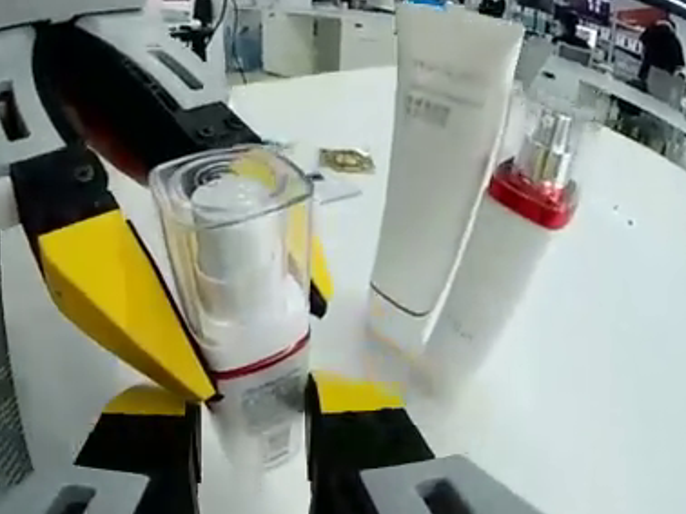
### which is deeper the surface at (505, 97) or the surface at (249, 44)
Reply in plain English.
It would be the surface at (249, 44).

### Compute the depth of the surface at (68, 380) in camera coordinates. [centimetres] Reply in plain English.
About 17.4 cm from the camera.

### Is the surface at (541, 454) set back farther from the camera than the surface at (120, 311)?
yes

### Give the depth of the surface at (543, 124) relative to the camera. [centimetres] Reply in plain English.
Estimated at 12.7 cm.

